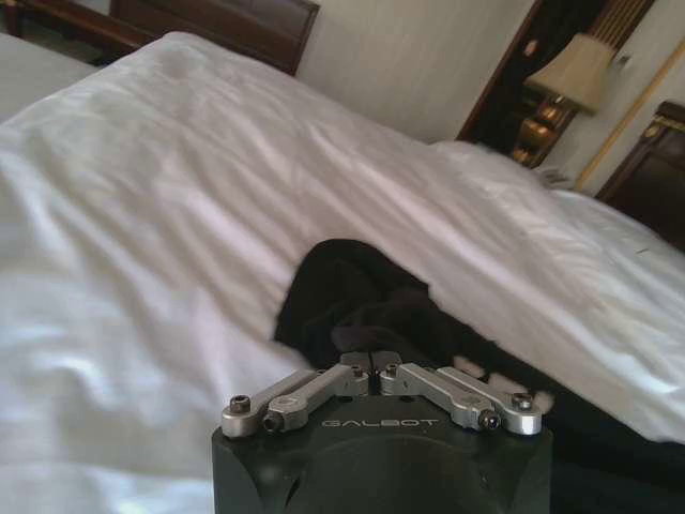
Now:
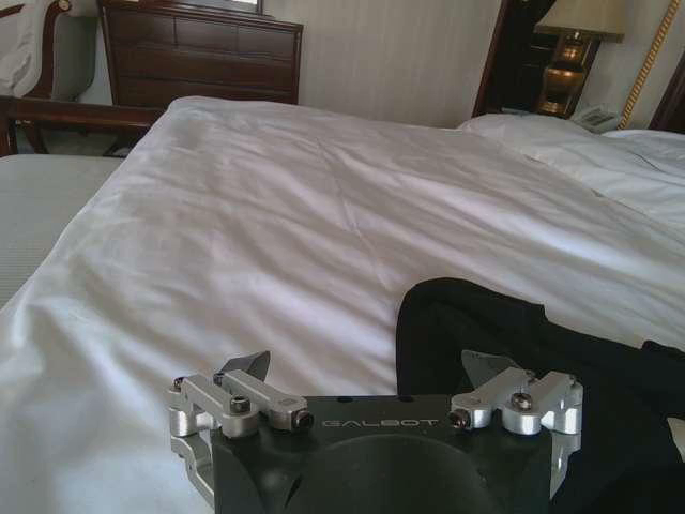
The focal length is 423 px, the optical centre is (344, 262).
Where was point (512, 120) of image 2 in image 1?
[478, 152]
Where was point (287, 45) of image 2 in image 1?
[299, 19]
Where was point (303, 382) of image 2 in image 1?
[205, 277]
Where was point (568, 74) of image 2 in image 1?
[542, 131]
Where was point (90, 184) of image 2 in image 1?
[63, 82]
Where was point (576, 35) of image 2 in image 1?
[558, 100]
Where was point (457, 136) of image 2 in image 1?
[425, 151]
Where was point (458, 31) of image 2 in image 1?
[462, 61]
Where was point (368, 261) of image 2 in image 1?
[298, 214]
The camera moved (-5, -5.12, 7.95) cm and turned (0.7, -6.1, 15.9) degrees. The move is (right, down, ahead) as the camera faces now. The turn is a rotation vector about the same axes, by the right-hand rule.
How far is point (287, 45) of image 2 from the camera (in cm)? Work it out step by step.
Same point in image 1: (299, 19)
Lens distortion: small
Without the rotation = (299, 19) rotated by (-0.7, 6.1, -15.9) degrees = (281, 44)
Shift in x = 281 - 287 = -6 px, too small to triangulate
Depth by eye ≈ 266.8 cm
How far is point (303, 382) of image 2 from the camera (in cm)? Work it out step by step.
Same point in image 1: (205, 277)
Lens distortion: small
Without the rotation = (205, 277) rotated by (-0.7, 6.1, -15.9) degrees = (262, 312)
Shift in y = 312 - 382 = -70 px
Pixels from centre = 312 - 262 = 50 px
Depth = (focal length * move down - pixels from centre * move ahead) / shift = (423 * (-5.12) - 50 * 7.95) / (-70) = (-2165.76 - 397.5) / (-70) = -2563.26 / (-70) = 36.6 cm
